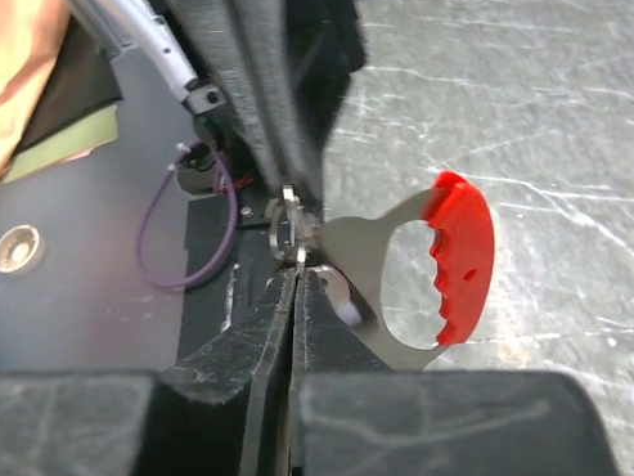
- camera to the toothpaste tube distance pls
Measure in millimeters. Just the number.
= No toothpaste tube in this image.
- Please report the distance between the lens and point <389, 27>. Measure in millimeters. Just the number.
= 679
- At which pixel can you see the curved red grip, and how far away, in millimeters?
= <462, 256>, 208 mm
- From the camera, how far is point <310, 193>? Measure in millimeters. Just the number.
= 146
